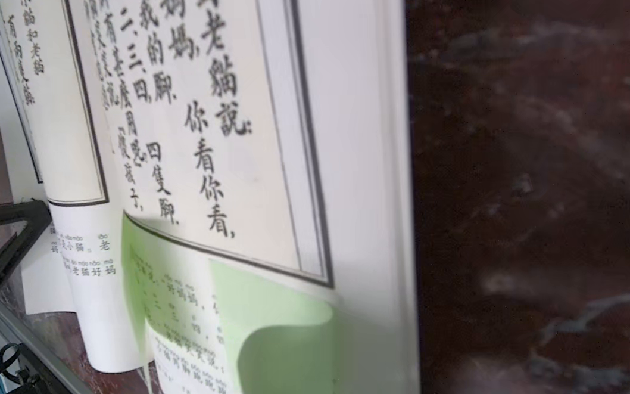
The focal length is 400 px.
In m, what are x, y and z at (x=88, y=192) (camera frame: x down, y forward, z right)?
(-0.002, 0.183, -0.112)

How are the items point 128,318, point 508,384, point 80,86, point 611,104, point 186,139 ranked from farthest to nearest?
point 128,318 > point 80,86 > point 186,139 > point 508,384 > point 611,104

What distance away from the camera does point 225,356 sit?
0.155 metres

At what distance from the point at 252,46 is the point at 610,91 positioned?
0.249 ft

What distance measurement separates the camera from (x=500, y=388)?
0.355 feet

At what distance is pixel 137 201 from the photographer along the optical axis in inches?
6.49

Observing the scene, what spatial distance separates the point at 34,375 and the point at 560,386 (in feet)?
1.600

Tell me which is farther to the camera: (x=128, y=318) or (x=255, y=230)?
(x=128, y=318)

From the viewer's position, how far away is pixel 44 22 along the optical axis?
0.167 metres

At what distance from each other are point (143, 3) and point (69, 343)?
0.317 metres

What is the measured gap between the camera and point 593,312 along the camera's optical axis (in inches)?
3.66

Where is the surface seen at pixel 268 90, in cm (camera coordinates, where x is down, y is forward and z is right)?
(-2.6, 10.7, -1.3)

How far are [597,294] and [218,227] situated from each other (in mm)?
100

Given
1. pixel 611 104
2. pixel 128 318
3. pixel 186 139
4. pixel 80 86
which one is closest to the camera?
pixel 611 104

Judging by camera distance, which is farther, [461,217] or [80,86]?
[80,86]

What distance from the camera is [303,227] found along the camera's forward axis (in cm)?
11.6

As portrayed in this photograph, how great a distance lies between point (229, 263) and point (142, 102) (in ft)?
0.211

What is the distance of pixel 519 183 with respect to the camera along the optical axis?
95 mm

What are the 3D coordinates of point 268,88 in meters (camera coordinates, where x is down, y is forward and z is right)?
(-0.027, 0.107, -0.013)

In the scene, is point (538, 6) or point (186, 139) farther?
point (186, 139)

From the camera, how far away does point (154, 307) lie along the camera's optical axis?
185 mm

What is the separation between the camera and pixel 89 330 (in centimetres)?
20.1

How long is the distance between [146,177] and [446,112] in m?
0.113
